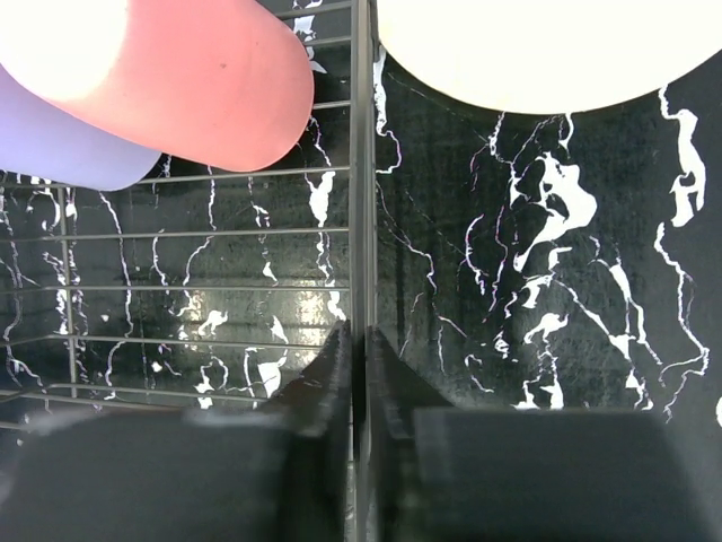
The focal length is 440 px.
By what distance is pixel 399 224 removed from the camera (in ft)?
0.771

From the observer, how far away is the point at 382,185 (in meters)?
0.235

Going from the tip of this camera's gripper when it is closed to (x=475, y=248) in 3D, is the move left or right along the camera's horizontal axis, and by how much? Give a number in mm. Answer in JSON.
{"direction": "right", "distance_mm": 58}

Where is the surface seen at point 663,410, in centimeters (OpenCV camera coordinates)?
(14.5, 6.5, 21.3)

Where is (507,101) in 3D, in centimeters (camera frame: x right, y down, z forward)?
(6.7, -8.2, 20.7)

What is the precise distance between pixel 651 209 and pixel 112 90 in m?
0.224

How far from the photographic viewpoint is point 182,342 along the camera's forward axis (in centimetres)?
25.1

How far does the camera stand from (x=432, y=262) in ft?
0.764

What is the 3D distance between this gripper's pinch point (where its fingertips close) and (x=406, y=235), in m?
0.097

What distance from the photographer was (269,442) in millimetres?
33

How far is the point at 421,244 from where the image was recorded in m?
0.233

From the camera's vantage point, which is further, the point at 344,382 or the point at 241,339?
the point at 241,339

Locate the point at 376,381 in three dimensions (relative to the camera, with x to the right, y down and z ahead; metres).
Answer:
(0.002, 0.022, 0.094)

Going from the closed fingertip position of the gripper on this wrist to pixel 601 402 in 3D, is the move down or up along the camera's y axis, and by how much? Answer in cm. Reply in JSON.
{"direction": "down", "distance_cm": 4.4}

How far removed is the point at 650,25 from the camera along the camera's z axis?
0.630 ft

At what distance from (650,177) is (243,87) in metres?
0.185

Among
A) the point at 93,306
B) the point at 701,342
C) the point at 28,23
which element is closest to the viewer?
the point at 28,23

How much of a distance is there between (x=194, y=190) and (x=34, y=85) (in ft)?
0.446

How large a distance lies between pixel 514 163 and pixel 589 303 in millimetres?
78

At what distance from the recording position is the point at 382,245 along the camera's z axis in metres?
0.238

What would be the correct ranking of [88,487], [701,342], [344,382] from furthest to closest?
1. [701,342]
2. [344,382]
3. [88,487]

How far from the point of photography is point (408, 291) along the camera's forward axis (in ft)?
0.779

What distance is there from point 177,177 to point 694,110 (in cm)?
26.9

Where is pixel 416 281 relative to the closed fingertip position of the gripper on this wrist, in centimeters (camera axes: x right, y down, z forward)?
(2.9, -1.6, 8.7)

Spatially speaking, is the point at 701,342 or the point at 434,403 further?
the point at 701,342

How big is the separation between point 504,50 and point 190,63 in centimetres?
14.5
